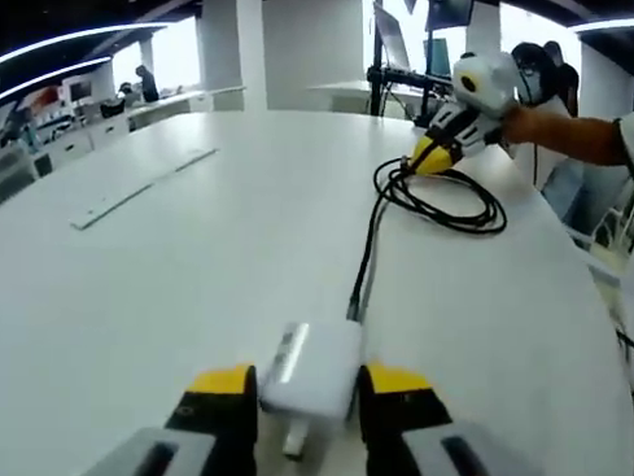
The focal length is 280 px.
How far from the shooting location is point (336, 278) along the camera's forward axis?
196mm

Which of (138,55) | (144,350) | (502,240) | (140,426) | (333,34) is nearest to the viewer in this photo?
(140,426)

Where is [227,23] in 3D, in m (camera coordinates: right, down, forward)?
(-1.327, -3.316, 3.089)

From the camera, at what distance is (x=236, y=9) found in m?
2.90

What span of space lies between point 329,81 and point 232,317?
491.3 centimetres

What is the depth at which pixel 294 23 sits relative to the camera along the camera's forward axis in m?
3.77

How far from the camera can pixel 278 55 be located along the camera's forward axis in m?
4.20

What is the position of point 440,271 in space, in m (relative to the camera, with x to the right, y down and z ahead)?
(0.098, 0.026, 0.200)

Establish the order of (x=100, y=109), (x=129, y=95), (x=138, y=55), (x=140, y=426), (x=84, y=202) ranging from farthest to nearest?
(x=138, y=55) > (x=129, y=95) > (x=100, y=109) > (x=84, y=202) > (x=140, y=426)

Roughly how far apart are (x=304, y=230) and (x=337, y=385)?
0.17m

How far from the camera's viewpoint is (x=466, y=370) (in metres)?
0.13

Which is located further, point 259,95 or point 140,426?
point 259,95

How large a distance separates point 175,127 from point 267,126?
0.35 m

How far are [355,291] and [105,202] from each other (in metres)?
0.37

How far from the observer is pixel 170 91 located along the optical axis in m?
4.43

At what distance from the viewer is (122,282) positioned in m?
0.18

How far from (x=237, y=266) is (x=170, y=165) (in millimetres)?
323

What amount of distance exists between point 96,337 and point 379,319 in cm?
19.7

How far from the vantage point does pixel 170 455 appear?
4.5cm

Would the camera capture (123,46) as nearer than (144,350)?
No

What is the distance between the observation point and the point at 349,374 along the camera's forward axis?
9.5cm

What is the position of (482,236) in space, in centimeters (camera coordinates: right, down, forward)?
(16.8, -0.2, 23.9)
